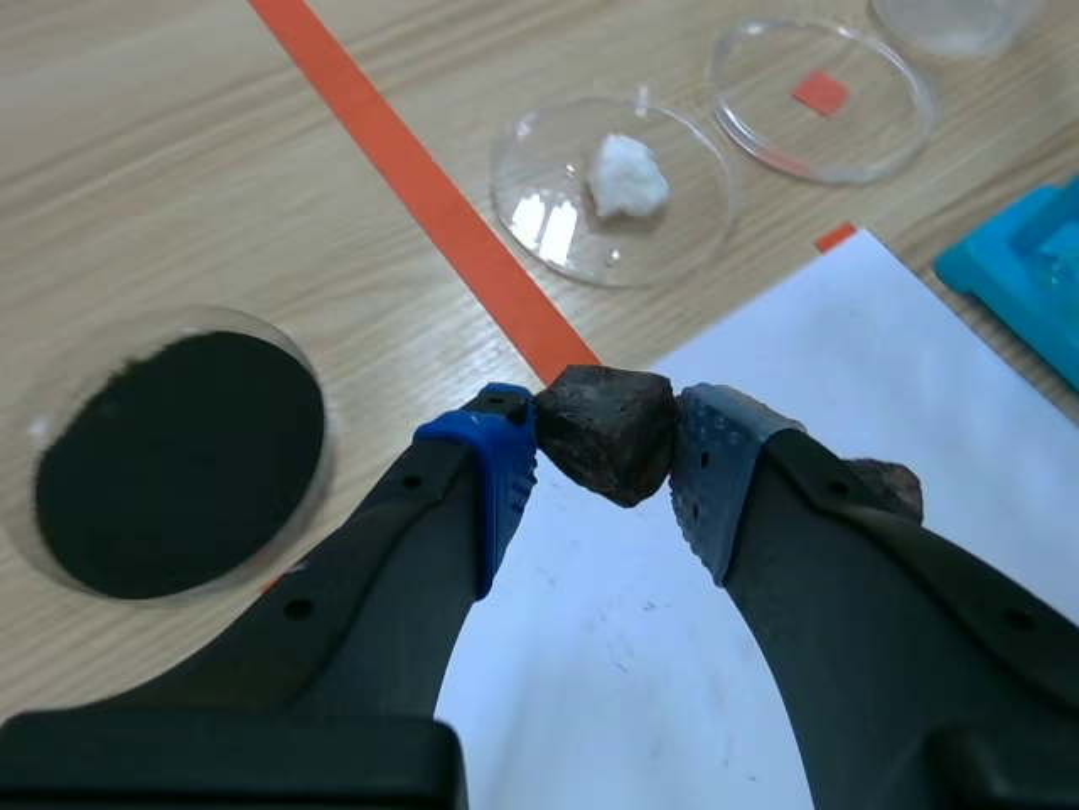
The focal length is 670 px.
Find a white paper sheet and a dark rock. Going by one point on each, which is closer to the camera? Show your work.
White paper sheet: at (609, 682), depth: about 17.5 cm
Dark rock: at (604, 421), depth: about 13.8 cm
Depths: 13.8 < 17.5
Closer to the camera: dark rock
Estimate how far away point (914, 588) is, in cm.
8.0
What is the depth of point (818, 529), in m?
0.10
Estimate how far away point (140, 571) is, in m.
0.17
